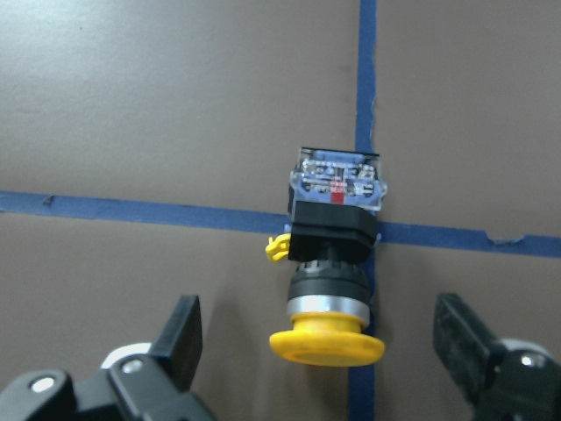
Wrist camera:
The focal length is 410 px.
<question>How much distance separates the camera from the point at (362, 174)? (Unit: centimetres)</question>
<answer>~15.8 centimetres</answer>
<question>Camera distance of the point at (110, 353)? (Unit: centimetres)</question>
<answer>~15.4 centimetres</answer>
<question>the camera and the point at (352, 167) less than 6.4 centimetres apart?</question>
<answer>no</answer>
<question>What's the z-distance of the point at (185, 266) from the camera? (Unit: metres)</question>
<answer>~0.169 metres</answer>
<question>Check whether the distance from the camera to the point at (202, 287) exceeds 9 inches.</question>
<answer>no</answer>
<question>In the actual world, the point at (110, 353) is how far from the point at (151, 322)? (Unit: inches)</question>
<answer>~0.7 inches</answer>
